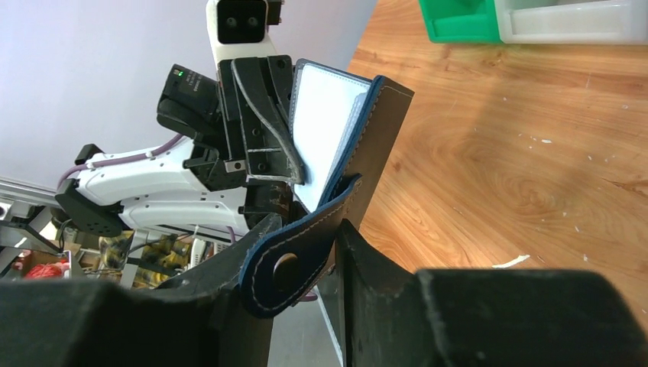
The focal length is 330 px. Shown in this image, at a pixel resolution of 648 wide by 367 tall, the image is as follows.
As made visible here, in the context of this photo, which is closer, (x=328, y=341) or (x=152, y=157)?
(x=152, y=157)

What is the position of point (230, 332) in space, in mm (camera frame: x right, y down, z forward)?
(-19, 32, 69)

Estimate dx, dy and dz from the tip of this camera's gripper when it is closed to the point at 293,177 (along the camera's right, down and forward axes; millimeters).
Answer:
(-14, -21, 88)

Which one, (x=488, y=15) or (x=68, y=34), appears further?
(x=68, y=34)

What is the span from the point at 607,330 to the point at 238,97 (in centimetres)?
27.5

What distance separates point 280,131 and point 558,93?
0.238 m

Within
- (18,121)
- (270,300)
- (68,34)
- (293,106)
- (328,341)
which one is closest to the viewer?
(270,300)

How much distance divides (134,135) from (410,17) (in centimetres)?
62.0

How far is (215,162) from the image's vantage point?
15.50 inches

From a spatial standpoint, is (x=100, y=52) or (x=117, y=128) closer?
(x=100, y=52)

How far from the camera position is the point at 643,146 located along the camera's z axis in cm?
21.5

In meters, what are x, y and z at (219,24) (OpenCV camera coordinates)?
(-0.082, -0.128, 0.266)

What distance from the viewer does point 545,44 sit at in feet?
0.993

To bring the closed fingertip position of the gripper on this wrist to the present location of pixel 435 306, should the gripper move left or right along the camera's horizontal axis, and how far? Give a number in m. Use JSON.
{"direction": "right", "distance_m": 0.017}

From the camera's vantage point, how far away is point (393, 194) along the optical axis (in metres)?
0.445

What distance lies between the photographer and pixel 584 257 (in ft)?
0.743

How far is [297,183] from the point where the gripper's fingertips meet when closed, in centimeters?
8.9

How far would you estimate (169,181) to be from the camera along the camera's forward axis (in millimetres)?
434

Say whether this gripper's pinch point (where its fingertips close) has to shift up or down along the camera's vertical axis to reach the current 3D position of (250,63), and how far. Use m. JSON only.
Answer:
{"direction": "up", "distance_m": 0.115}

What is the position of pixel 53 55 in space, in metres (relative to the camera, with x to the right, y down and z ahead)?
(-0.523, -0.247, 0.635)

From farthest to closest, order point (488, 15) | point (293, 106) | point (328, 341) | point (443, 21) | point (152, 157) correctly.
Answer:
point (328, 341)
point (152, 157)
point (443, 21)
point (488, 15)
point (293, 106)

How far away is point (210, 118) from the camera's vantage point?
0.349m

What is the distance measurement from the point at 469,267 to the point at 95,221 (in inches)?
20.13

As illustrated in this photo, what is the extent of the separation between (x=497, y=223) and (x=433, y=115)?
17.3 cm

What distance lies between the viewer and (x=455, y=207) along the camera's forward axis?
34.2 cm

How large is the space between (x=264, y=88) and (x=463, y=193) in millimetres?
224

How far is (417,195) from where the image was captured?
40.0 centimetres
